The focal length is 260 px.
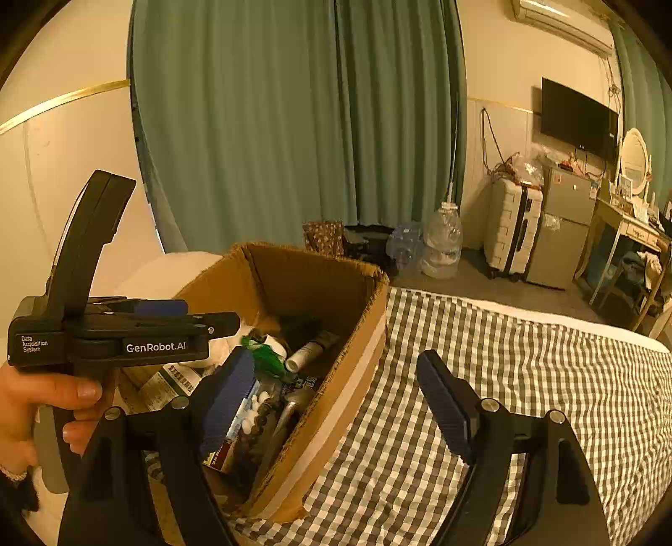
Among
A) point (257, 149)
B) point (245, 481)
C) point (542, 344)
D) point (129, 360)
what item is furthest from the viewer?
point (257, 149)

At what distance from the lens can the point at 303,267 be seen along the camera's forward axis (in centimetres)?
33.3

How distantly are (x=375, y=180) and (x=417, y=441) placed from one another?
1930 mm

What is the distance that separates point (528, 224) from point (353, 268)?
146.9cm

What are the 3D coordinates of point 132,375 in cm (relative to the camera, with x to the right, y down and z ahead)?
(-23.2, 10.7, 21.3)

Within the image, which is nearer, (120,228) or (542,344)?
(542,344)

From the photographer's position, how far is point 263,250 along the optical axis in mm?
350

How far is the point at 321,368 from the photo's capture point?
34.0 cm

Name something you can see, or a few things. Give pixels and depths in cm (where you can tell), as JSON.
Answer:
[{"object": "air conditioner", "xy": [558, 22]}, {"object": "television", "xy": [578, 119]}, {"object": "oval mirror", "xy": [633, 160]}, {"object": "dressing table", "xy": [625, 230]}, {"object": "small fridge", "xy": [563, 229]}, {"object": "suitcase", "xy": [509, 229], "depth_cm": 126.5}]

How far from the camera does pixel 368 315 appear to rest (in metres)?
0.23

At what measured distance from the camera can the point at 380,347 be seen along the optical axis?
0.983 ft

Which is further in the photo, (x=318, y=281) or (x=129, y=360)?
(x=318, y=281)

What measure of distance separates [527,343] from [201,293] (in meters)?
0.49

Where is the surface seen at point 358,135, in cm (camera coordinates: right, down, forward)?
(16.9, -109.7, 171.4)

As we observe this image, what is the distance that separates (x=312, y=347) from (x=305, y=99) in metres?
1.48

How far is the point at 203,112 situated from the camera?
68.8cm

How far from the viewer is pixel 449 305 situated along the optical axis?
0.38 metres

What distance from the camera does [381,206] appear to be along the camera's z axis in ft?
6.63
